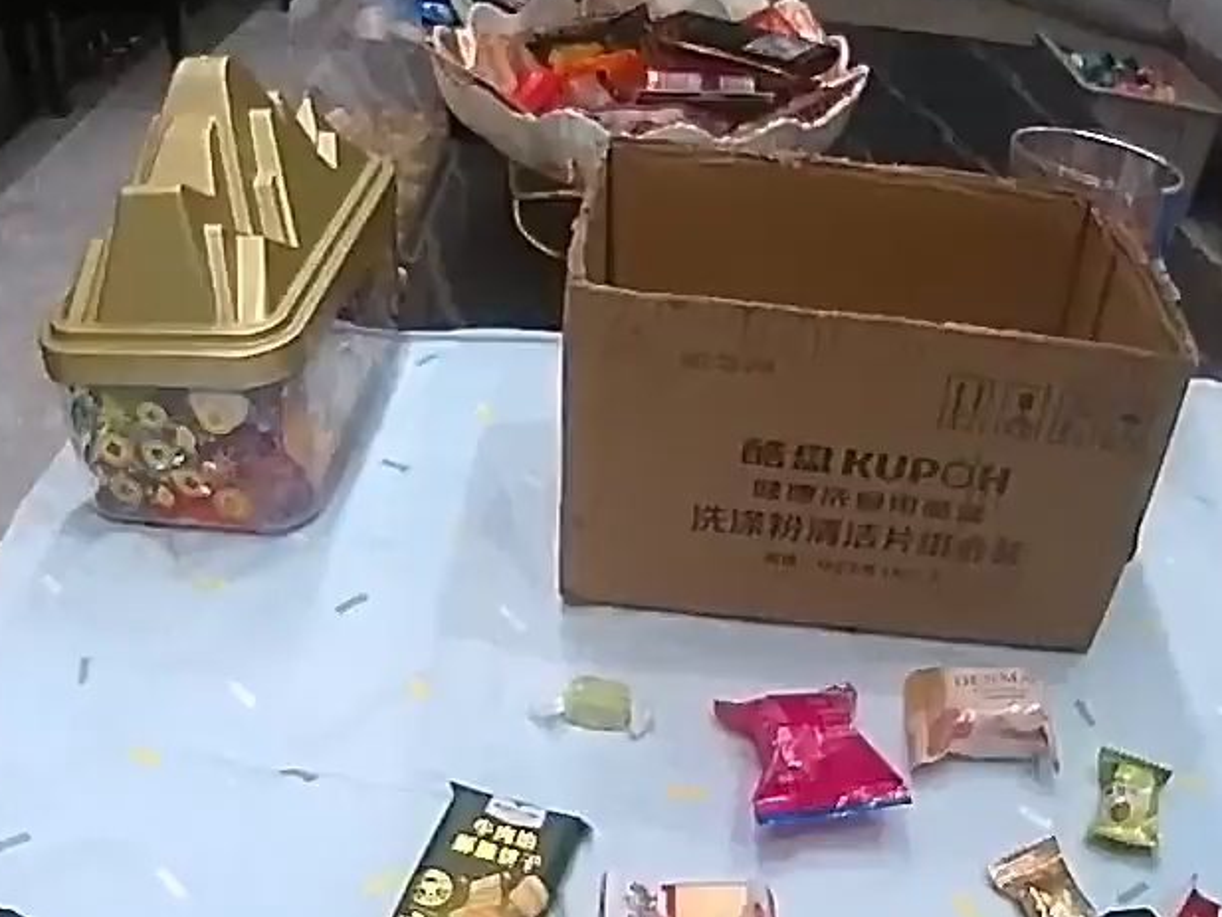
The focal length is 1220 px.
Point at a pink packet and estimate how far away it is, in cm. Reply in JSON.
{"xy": [811, 757], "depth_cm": 41.9}
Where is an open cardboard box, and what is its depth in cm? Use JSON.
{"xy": [870, 456], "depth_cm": 44.1}
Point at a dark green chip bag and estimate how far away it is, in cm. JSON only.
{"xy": [470, 886], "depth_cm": 40.0}
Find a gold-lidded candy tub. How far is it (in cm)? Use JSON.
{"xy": [226, 337], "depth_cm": 48.7}
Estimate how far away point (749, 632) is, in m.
0.504
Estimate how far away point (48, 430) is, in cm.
132.8
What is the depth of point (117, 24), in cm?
230.8
